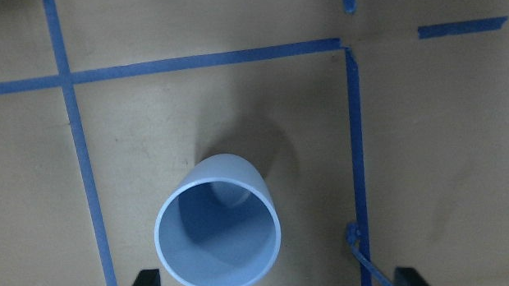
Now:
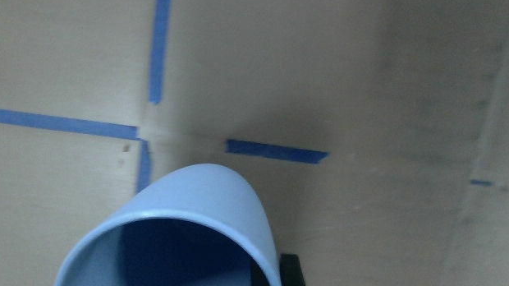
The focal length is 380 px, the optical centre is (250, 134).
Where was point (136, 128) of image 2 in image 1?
[339, 39]
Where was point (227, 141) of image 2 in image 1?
[419, 29]
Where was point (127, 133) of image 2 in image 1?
[332, 45]
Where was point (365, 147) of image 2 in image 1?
out of view
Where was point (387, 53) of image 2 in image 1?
out of view
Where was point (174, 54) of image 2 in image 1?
out of view
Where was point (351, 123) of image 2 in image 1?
out of view
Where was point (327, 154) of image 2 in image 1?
[506, 17]
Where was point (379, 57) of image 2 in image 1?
out of view
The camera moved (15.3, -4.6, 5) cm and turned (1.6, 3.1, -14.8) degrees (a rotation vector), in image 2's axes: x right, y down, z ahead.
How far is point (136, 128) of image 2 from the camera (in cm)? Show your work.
In image 1: (339, 39)
Lens distortion: small
Corrected for the turn = (339, 39) rotated by (-1.6, -3.1, 14.8) degrees = (337, 74)
Parallax in x = 337 − 136 = 201 px
Pixels from centre = 337 − 250 = 87 px
Depth = (focal length × move right − pixels from centre × move ahead) / parallax = (380 × 15.3 − 87 × 5) / 201 = (5814 − 435) / 201 = 5379 / 201 = 26.8 cm
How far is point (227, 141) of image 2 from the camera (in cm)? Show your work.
In image 1: (419, 29)
Lens distortion: small
Corrected for the turn = (419, 29) rotated by (-1.6, -3.1, 14.8) degrees = (413, 85)
Parallax in x = 413 − 227 = 186 px
Pixels from centre = 413 − 250 = 163 px
Depth = (focal length × move right − pixels from centre × move ahead) / parallax = (380 × 15.3 − 163 × 5) / 186 = (5814 − 815) / 186 = 4999 / 186 = 26.9 cm
